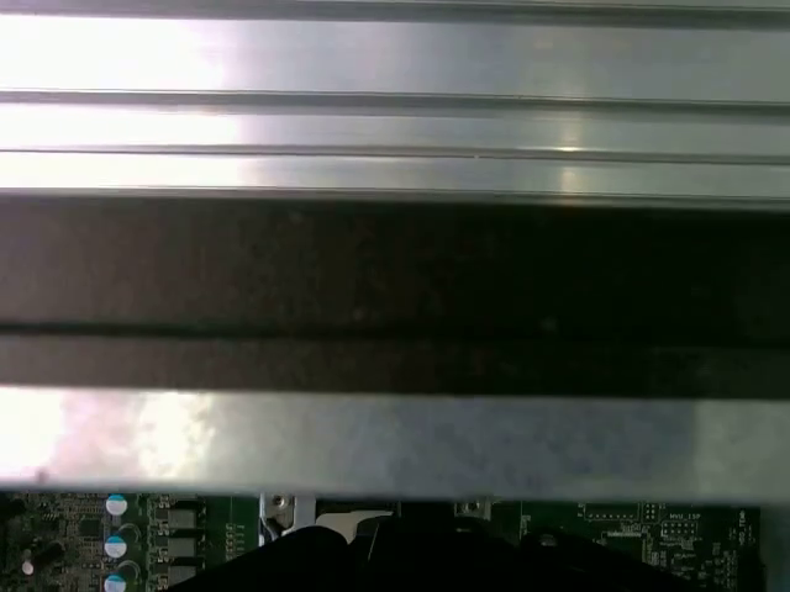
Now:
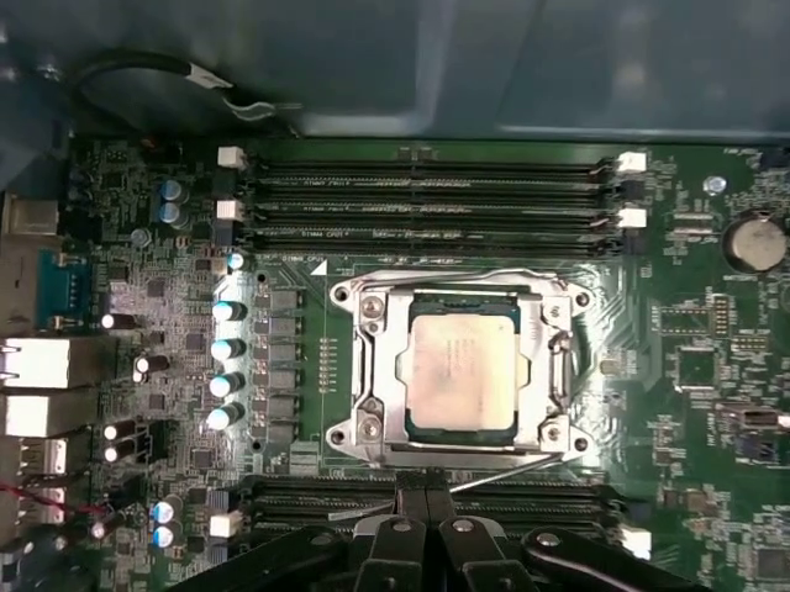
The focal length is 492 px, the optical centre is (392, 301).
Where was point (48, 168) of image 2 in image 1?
out of view
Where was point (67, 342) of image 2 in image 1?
out of view
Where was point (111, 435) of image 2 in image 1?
out of view
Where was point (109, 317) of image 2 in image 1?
out of view
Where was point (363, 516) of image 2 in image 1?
out of view
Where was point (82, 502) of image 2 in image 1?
out of view
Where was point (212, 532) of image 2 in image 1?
out of view
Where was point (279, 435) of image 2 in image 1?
out of view
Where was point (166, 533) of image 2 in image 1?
out of view
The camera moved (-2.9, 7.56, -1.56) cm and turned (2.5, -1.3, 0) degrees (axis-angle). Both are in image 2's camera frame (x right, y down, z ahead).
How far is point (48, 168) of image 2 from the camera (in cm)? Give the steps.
Same point in image 1: out of view, so can't triangulate
Estimated depth ≈ 18.5 cm
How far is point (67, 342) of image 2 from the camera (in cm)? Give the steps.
Same point in image 1: out of view, so can't triangulate
Estimated depth ≈ 16.5 cm
